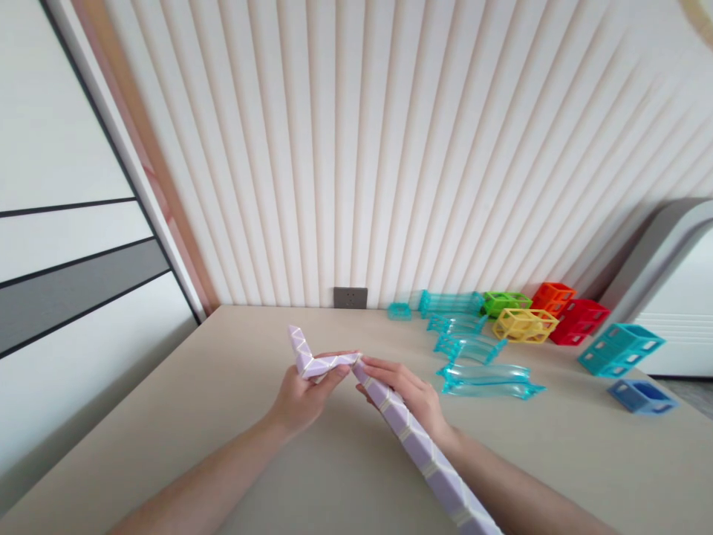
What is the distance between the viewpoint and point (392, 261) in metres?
0.549

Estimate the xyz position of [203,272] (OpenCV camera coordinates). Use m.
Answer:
(-0.390, 0.016, 0.586)

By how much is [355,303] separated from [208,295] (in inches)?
16.04

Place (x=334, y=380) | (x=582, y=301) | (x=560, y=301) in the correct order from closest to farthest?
(x=334, y=380) → (x=582, y=301) → (x=560, y=301)

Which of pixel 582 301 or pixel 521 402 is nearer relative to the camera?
pixel 521 402

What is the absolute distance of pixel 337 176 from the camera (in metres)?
0.424

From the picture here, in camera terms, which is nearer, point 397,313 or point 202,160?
point 202,160

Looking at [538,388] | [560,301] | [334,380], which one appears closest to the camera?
[334,380]

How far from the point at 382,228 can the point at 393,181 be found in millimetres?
125

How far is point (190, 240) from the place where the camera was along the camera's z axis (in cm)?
52.5

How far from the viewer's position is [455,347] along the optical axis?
458 mm

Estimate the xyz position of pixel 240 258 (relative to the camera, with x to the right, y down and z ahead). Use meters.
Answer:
(-0.279, -0.029, 0.554)

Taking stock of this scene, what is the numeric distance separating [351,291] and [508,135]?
514mm

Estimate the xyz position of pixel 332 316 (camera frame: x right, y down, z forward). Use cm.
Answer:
(-6.2, 16.7, 60.1)

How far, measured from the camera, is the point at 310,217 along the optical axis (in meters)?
0.480

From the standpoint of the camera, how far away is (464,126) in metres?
0.366

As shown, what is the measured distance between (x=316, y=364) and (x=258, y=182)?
16.72 inches

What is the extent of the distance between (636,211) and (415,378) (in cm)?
61.6

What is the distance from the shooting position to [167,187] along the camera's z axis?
442 mm

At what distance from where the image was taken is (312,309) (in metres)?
0.644

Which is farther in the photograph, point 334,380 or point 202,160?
point 202,160

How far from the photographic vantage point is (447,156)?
0.399 metres

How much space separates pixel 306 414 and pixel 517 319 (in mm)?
461
